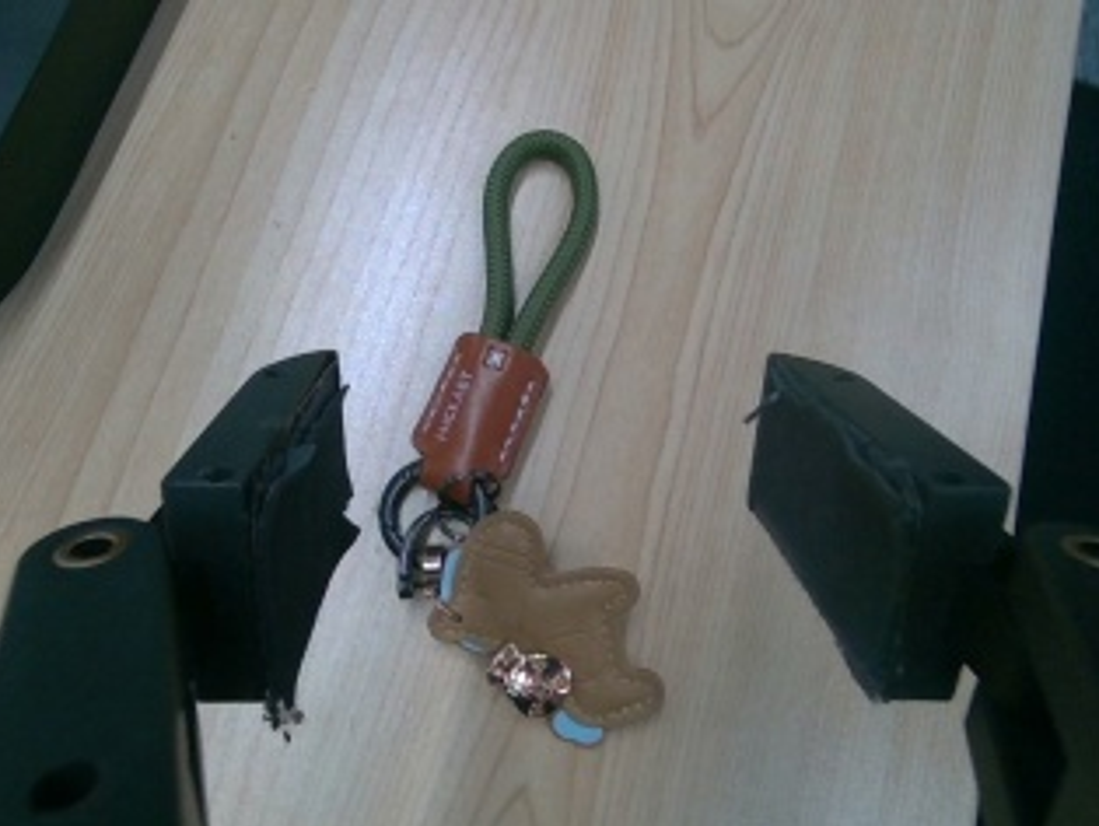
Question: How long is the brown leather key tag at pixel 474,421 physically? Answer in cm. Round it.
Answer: ~4 cm

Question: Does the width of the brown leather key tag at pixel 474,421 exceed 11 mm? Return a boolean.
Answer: true

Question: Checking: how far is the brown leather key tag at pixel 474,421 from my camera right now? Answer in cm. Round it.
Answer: ~18 cm

